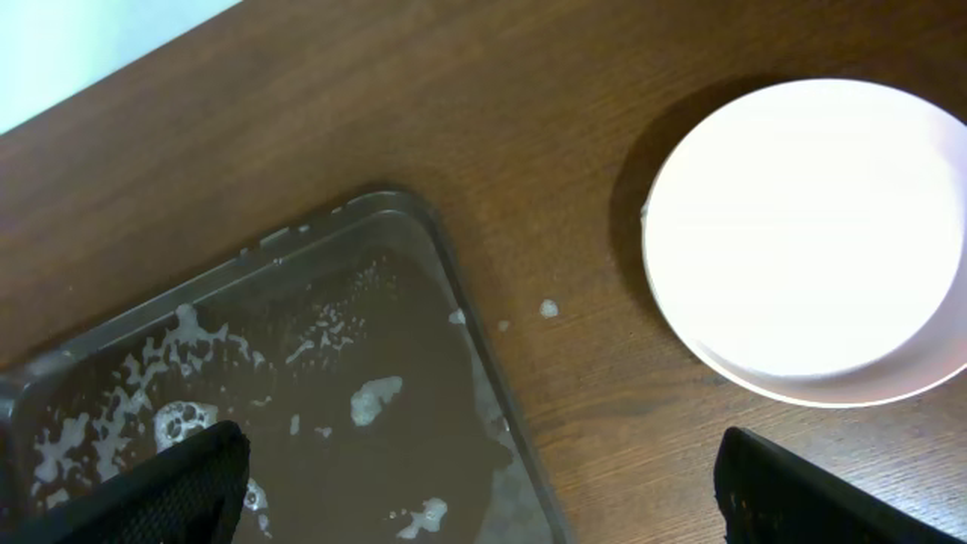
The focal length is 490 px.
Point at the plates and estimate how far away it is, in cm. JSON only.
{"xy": [801, 227], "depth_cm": 30.0}
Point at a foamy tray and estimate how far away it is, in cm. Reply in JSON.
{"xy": [449, 280], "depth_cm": 33.9}
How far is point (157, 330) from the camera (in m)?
0.381
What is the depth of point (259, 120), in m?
0.396
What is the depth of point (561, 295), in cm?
32.7
